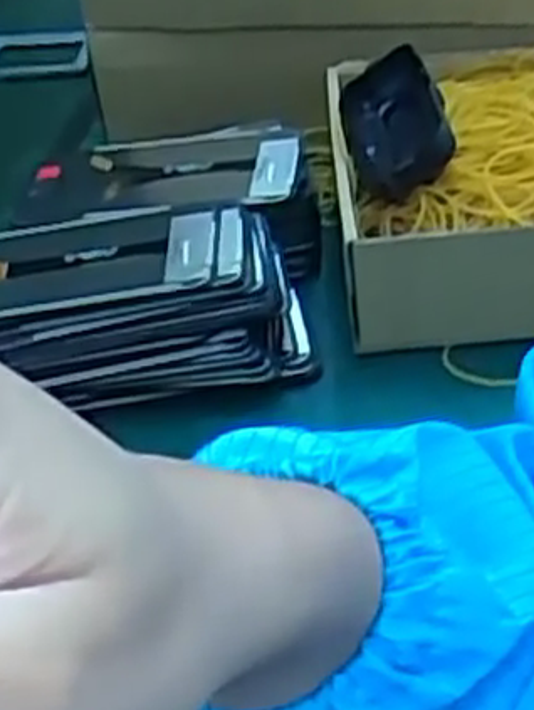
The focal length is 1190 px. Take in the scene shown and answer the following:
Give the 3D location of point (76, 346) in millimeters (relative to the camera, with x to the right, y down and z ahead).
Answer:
(-92, -4, 574)

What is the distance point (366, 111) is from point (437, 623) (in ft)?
1.46

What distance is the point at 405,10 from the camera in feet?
2.30

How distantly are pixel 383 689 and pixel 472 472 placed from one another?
60mm

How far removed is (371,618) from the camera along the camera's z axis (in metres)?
0.26

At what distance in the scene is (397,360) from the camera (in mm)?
609

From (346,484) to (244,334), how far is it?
31.2cm

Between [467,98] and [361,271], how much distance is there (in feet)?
0.45

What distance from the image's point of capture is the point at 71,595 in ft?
0.50

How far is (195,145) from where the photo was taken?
0.67m

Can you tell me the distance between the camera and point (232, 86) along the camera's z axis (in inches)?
30.06

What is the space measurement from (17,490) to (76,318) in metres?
0.42

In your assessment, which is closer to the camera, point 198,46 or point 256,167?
point 256,167

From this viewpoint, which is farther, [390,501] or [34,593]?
[390,501]

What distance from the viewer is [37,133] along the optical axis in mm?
950

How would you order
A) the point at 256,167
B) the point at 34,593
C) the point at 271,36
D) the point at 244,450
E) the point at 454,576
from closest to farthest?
1. the point at 34,593
2. the point at 454,576
3. the point at 244,450
4. the point at 256,167
5. the point at 271,36

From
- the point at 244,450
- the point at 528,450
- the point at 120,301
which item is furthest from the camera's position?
the point at 120,301

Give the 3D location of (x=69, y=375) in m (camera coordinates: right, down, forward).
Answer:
(-0.096, 0.010, 0.580)

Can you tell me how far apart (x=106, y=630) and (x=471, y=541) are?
0.489ft

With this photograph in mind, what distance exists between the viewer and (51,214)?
638 mm

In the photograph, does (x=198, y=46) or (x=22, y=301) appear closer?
(x=22, y=301)

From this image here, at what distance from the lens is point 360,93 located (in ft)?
2.17

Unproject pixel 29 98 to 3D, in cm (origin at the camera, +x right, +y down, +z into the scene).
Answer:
(-19.0, -20.5, 94.7)
